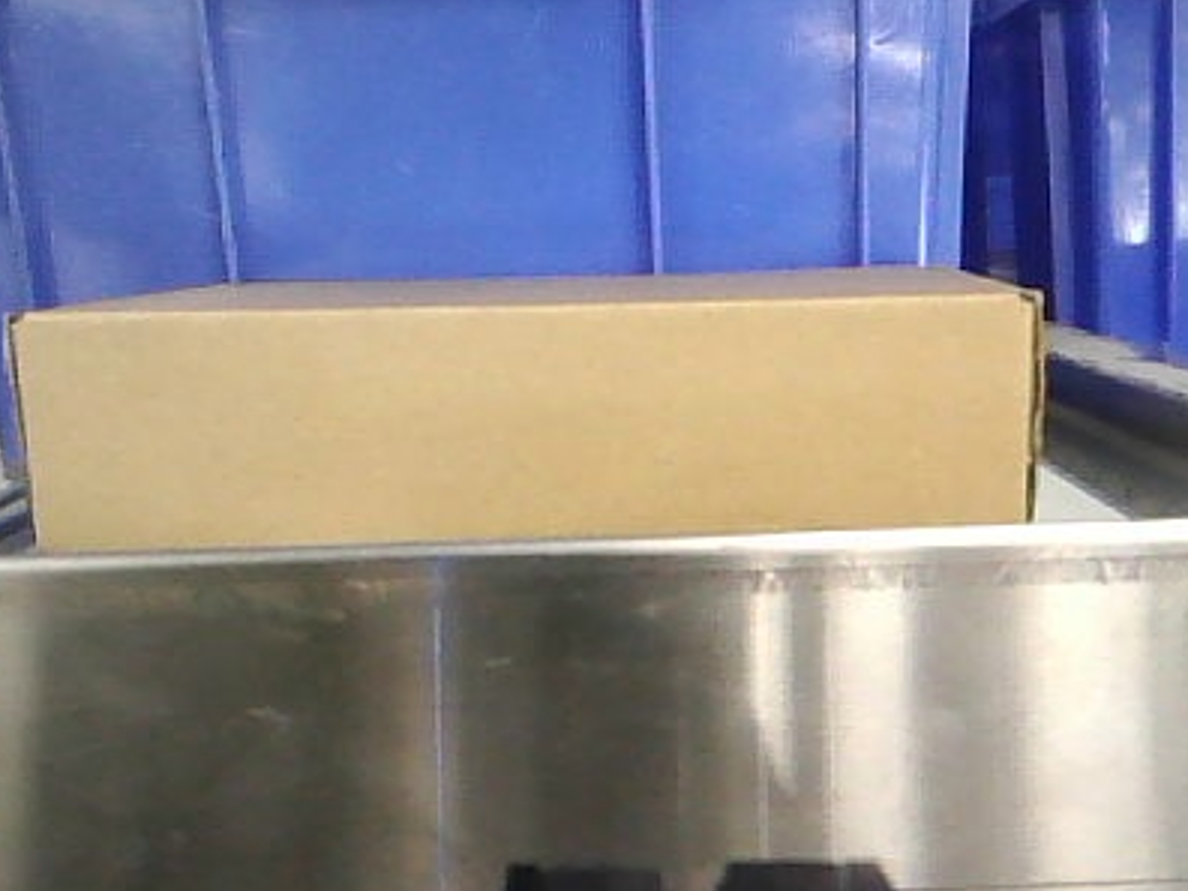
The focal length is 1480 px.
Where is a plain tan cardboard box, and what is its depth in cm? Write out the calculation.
Position in the image: (532, 409)
Edge pixels: (21, 423), (1041, 393)
Apparent size = sqrt((1041 - 21)**2 + (423 - 393)**2) = 1020 px
Actual size ~ 23.0 cm
Depth = focal length * actual size / apparent size = 1480 * 23.0 / 1020 = 33.4 cm
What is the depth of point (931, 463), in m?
0.333
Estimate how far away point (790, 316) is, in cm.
32.6
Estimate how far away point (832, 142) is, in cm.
47.1
